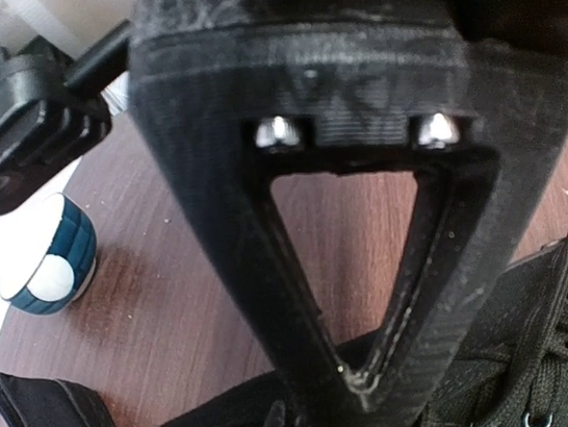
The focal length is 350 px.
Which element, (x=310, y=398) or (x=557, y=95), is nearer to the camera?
(x=557, y=95)

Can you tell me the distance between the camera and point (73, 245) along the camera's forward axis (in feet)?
0.827

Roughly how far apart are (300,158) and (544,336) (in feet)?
0.296

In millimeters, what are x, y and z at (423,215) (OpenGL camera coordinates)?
(26, 0, -63)

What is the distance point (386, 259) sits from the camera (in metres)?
0.173

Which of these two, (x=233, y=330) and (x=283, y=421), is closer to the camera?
(x=283, y=421)

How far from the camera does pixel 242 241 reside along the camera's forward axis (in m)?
0.049

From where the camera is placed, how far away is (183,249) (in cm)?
25.0

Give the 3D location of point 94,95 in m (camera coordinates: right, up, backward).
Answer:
(-0.043, 0.027, -0.069)

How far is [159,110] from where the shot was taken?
4.2 centimetres

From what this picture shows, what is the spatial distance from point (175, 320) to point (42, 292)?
4.89 inches

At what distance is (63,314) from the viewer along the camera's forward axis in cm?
28.2

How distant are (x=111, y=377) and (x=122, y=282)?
8.1 cm

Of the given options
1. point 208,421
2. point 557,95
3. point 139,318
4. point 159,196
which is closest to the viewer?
point 557,95

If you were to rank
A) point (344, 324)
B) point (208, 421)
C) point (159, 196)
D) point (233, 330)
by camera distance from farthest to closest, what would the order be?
point (159, 196) → point (233, 330) → point (344, 324) → point (208, 421)

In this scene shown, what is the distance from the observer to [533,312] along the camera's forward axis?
0.089 meters

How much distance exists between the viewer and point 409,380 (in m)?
0.056

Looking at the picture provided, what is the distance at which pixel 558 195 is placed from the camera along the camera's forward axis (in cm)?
14.5

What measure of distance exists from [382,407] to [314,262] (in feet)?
0.438

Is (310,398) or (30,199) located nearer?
(310,398)

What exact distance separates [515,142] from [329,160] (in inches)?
1.08

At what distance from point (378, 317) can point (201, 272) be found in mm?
123

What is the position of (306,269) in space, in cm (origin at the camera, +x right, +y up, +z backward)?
(1.2, -3.1, -19.2)
